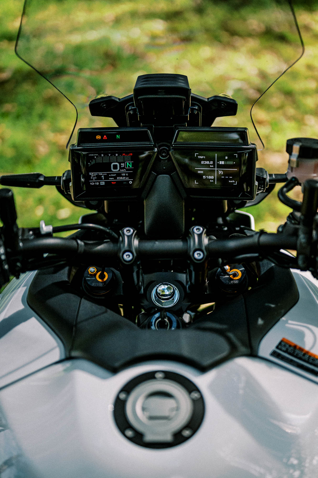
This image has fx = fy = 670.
the black plastic fairing panel at column 178, row 345 or the handlebar clamp at column 127, row 246 larger:
The black plastic fairing panel.
physical length of the black dashboard shroud:
296 mm.
the black dashboard shroud at column 187, row 154 → the handlebar at column 159, row 247 length:
178 mm.
